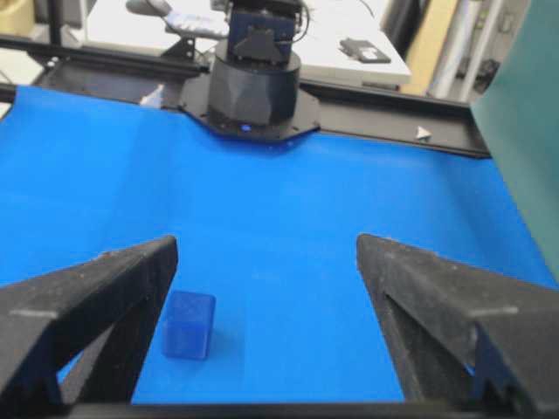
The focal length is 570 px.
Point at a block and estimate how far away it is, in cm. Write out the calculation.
Location: (188, 326)
Edge pixels: (184, 359), (191, 292)
Span in pixels = √((191 − 184)² + (359 − 292)²) = 67 px
Real span ≈ 5.6 cm
Depth = focal length × real span ÷ span in pixels = 570 × 5.6 ÷ 67 = 47.6 cm
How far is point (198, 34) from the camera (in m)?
1.126
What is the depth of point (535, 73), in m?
0.773
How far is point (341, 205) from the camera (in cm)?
67.8
